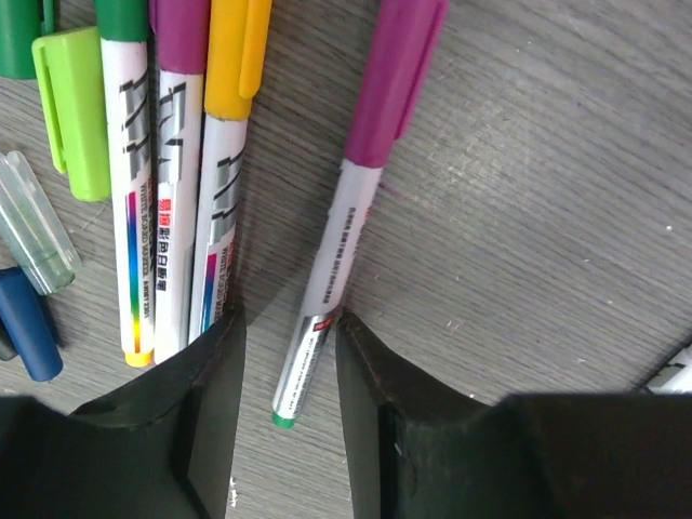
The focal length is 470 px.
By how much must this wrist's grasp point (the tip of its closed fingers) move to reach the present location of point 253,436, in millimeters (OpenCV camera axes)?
(-17, 49, 31)

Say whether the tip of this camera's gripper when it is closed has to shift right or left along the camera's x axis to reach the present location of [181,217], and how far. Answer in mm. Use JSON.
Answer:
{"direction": "left", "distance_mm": 24}

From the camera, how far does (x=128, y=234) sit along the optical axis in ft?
0.40

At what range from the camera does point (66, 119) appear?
106 millimetres

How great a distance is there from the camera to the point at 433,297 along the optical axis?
146 millimetres

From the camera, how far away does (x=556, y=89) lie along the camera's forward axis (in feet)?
0.38

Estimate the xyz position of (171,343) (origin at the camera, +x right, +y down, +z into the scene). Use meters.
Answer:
(-0.055, 0.026, 0.141)

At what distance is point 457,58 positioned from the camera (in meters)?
0.11

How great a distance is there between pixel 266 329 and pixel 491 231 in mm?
75

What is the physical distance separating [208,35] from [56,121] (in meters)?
0.04

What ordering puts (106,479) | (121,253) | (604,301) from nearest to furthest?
(106,479) < (121,253) < (604,301)

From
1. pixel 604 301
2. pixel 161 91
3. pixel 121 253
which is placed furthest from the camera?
pixel 604 301

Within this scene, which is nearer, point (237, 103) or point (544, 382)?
point (237, 103)

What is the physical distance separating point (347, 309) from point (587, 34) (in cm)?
9.3

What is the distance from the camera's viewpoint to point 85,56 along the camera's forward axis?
99 millimetres

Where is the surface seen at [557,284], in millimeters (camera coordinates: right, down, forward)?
(62, 7, 144)

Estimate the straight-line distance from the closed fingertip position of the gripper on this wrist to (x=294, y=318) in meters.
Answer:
0.003

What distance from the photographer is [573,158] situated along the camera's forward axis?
0.407 ft

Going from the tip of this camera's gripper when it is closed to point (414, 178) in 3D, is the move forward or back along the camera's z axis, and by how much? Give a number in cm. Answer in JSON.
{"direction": "back", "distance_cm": 2.2}

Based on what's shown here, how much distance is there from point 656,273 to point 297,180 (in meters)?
0.11

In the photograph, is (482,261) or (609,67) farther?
(482,261)

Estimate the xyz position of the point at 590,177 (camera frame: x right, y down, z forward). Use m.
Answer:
(0.063, -0.021, 0.127)

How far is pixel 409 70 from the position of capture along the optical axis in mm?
101

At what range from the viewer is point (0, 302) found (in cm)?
12.9

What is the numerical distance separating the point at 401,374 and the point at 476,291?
0.06 m

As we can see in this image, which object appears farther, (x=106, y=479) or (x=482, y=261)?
(x=482, y=261)

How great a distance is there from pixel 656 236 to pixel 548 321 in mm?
37
